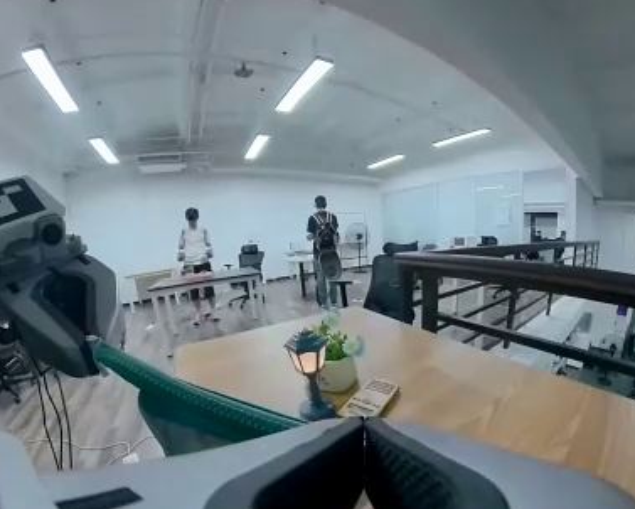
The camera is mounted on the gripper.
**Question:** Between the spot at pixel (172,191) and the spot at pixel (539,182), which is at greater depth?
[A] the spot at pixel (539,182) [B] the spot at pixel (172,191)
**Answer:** B

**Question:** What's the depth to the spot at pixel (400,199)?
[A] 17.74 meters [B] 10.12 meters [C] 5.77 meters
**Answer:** C

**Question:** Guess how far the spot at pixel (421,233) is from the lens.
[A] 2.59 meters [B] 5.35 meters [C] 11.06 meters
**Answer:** B

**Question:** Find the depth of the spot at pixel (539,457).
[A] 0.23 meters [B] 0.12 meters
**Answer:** A

